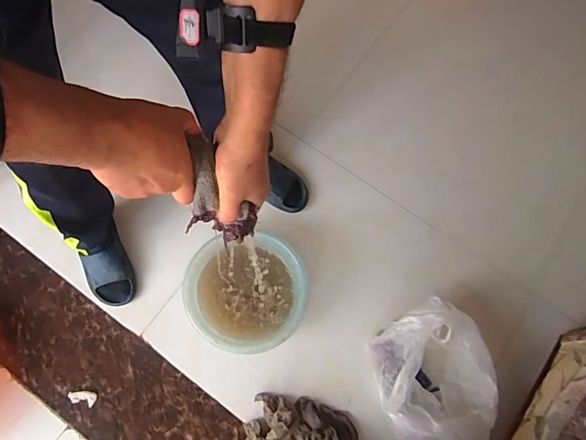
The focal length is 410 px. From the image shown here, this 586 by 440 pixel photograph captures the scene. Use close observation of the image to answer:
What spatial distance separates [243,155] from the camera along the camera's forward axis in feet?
1.421

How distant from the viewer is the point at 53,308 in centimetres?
103.3

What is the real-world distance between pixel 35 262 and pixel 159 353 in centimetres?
43.7

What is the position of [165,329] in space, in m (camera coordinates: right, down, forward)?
(-0.340, 0.291, 1.045)

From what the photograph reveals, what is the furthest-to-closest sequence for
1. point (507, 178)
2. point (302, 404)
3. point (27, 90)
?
point (507, 178)
point (302, 404)
point (27, 90)

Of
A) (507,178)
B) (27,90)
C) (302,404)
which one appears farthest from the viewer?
(507,178)

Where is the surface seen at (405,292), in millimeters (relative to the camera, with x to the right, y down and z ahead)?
(303, 202, 1128)

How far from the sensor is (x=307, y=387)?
103.5 cm

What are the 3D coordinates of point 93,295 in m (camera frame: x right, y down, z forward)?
(-0.542, 0.204, 1.057)

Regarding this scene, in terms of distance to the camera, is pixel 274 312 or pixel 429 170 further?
pixel 429 170

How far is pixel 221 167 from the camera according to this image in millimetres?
441

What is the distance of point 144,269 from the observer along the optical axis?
3.611 feet

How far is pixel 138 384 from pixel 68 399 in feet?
0.584

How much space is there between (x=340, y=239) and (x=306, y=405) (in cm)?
45.3

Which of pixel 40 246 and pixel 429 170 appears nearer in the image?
pixel 40 246

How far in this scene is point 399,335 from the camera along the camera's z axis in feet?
3.316

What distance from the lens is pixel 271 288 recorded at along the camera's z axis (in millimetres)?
1052

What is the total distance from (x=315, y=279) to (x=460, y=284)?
0.456m

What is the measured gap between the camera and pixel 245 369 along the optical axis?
102.7 centimetres

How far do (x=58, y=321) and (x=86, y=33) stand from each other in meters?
0.745

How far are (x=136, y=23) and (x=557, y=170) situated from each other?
1.373 metres

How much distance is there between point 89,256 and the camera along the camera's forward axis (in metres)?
1.034

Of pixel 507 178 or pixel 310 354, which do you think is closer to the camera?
pixel 310 354
